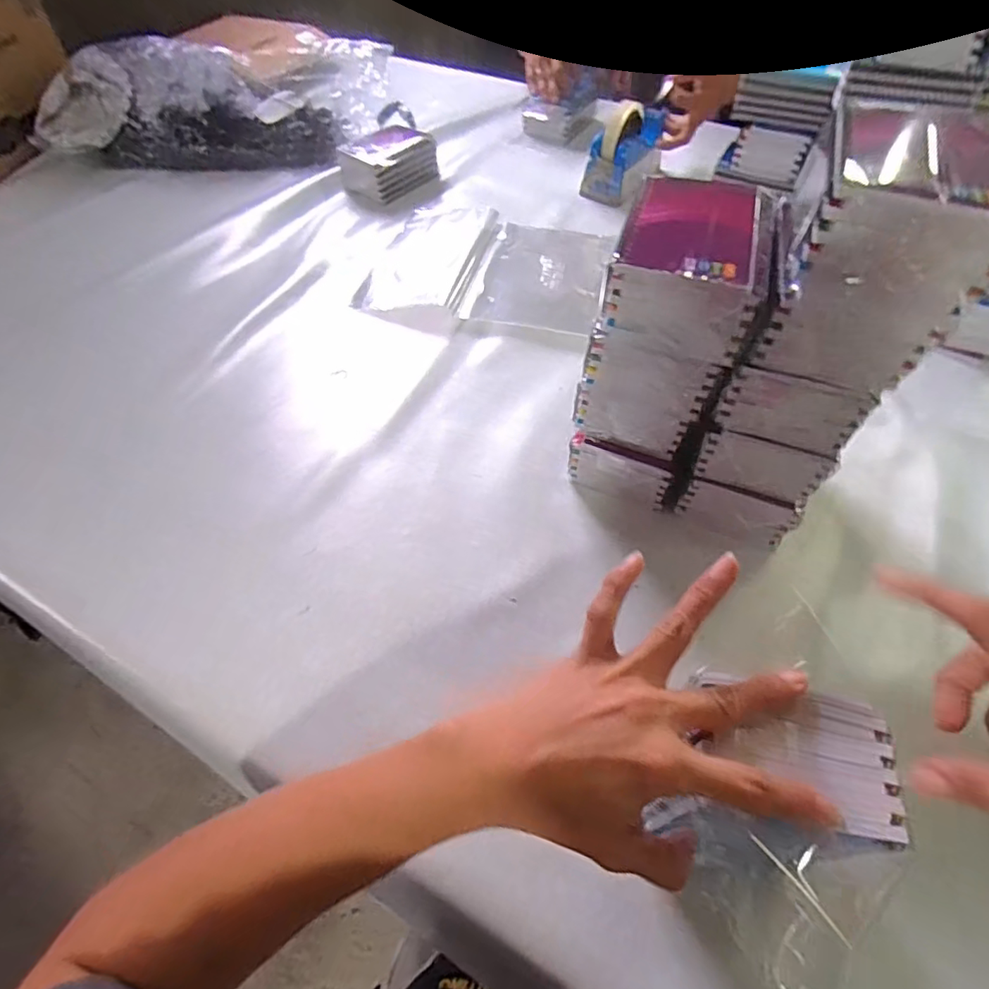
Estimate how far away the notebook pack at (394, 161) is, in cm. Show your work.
Endpoints: (343, 185), (436, 144)
Physical span: about 16.0 cm
Span in pixels = sqrt((436 - 343)^2 + (185 - 144)^2) = 102 px
Focal length: about 530 px
Distance = focal length * physical span / span in pixels = 530 * 16.0 / 102 = 83.1 cm
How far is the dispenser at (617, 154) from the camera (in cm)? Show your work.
Endpoints: (637, 102), (609, 207)
Physical span: about 16.9 cm
Span in pixels = sqrt((637 - 609)^2 + (207 - 102)^2) = 109 px
Distance = focal length * physical span / span in pixels = 530 * 16.9 / 109 = 82.2 cm
